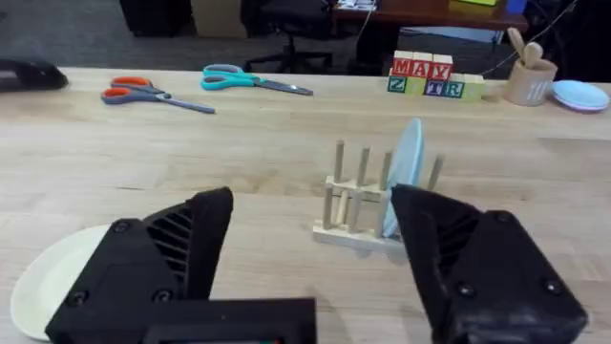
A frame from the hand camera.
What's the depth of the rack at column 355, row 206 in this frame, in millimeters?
342 millimeters
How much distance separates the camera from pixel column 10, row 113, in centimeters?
54 centimeters
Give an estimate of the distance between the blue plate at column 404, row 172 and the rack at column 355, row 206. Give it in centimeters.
7 centimeters
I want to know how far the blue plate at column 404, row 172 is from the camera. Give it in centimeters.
30 centimeters
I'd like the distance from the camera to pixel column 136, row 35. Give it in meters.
3.23 meters
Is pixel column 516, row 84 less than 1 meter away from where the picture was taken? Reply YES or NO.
YES
